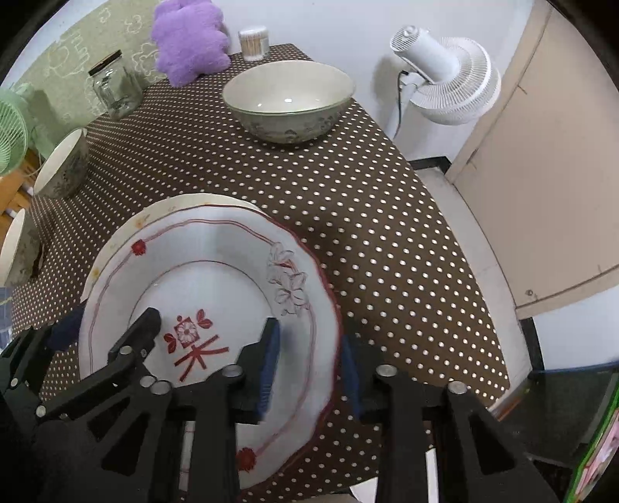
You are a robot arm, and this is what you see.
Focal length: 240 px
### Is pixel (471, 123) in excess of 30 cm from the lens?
Yes

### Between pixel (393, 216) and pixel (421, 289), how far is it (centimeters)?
About 7.0 cm.

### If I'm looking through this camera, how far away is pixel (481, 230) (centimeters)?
Estimated at 100.0 cm.

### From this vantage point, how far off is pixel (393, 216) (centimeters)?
Depth: 20.3 cm.

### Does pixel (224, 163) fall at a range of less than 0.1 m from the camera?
No

